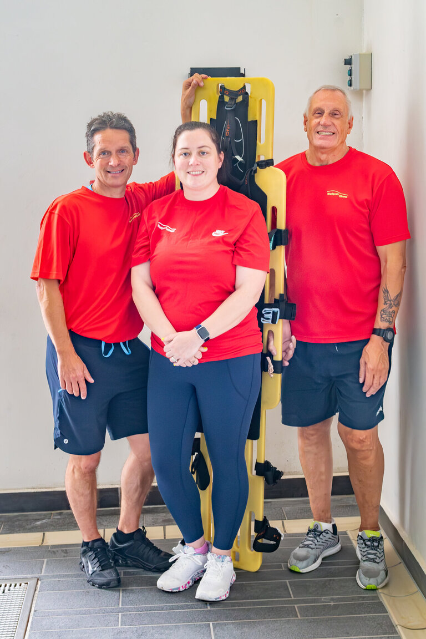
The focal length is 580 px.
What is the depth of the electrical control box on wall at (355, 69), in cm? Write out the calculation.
Opposite edges: (357, 53), (357, 90)
Actual size ≈ 17.2 cm
Apparent size = 90 − 53 = 37 px
Distance from the camera = focal length × actual size ÷ apparent size = 580 × 17.2 ÷ 37 = 269.6 cm
